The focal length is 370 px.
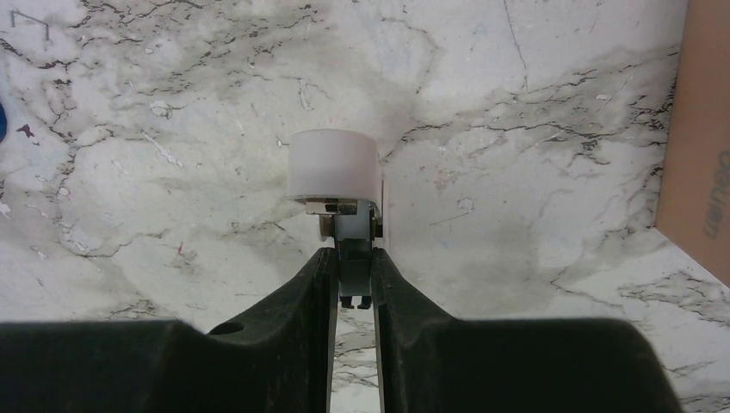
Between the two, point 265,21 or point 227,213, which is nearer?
point 265,21

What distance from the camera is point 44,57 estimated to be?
141 mm

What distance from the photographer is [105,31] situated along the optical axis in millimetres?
136

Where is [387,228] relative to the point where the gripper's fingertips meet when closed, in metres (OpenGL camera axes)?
(0.014, 0.010, -0.017)

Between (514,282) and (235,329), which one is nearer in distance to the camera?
(235,329)

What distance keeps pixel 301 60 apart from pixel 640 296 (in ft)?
0.606

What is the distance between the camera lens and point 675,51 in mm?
127

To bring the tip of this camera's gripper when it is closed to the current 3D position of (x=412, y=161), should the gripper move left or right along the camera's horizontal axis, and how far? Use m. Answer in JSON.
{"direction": "right", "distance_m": 0.024}

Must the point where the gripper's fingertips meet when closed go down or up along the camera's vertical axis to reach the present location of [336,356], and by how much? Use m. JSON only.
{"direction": "down", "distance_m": 0.063}

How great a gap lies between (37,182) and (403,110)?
167 millimetres

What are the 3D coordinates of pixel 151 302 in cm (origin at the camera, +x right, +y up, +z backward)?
(-11.4, -5.0, -19.6)

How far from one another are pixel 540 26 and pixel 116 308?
0.781ft

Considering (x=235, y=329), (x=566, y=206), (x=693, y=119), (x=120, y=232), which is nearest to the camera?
(x=235, y=329)

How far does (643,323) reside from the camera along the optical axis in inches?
7.14

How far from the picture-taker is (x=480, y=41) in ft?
0.425

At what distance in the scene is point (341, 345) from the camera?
0.660 ft

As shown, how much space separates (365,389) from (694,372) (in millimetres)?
175

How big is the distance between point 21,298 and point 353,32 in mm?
225

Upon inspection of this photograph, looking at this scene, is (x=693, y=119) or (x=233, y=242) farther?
(x=233, y=242)

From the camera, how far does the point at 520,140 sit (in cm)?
14.5

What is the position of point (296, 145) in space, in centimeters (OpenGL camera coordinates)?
(-1.6, 1.4, -8.5)

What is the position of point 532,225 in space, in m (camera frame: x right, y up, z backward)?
(0.071, -0.008, -0.161)

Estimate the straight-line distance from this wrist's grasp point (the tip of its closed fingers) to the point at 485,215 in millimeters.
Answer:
59

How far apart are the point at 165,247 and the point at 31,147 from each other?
2.69 inches

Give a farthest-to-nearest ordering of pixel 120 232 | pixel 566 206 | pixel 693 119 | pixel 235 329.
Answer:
pixel 120 232
pixel 566 206
pixel 693 119
pixel 235 329

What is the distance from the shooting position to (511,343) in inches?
1.28

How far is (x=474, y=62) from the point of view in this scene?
133 millimetres
